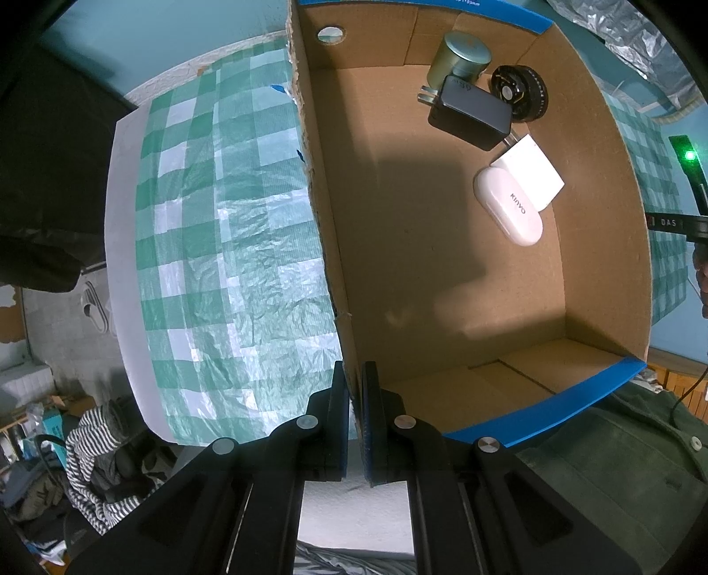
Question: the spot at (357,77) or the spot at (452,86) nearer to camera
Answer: spot at (452,86)

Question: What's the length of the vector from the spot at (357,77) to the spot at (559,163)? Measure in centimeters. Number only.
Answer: 20.7

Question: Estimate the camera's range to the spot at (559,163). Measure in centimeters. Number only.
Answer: 17.4

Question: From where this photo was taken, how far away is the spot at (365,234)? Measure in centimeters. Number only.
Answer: 20.4

